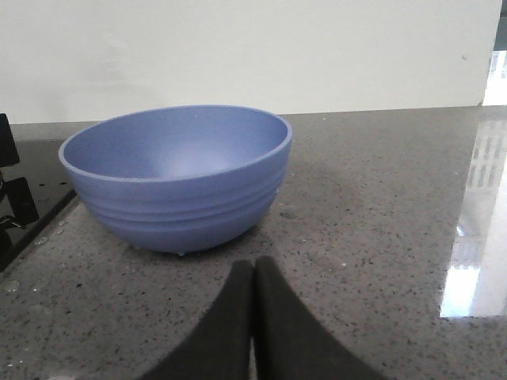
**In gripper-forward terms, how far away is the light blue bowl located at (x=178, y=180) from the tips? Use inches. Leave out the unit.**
3.2

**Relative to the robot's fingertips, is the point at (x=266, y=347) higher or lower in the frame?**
lower

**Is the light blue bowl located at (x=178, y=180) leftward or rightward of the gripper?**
left

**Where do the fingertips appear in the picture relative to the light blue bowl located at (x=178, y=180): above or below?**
below

